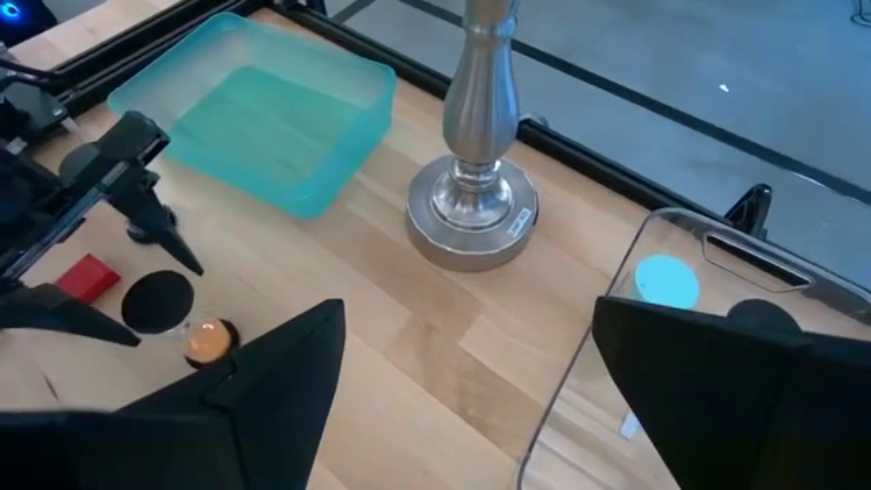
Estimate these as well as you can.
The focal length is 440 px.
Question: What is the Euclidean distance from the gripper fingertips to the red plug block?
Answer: The red plug block is 44 centimeters away.

